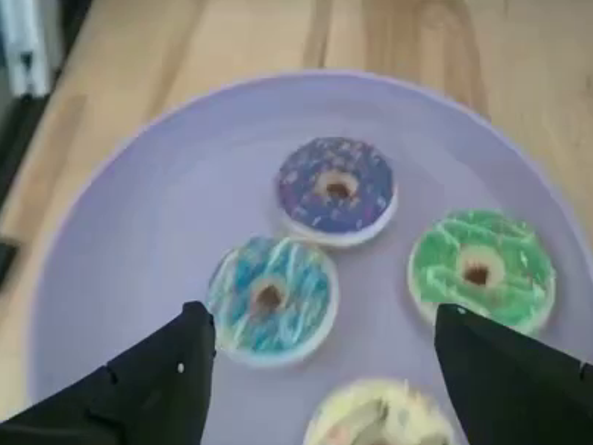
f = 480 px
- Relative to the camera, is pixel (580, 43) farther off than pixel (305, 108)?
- Yes
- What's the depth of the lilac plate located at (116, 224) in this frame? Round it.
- About 18 centimetres
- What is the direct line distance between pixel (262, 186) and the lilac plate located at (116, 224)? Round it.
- About 6 centimetres
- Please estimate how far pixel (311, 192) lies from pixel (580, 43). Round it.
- About 16 centimetres
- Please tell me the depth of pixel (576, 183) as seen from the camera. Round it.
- About 20 centimetres
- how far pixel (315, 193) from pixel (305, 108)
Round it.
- About 4 centimetres
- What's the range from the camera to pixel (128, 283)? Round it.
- About 18 centimetres
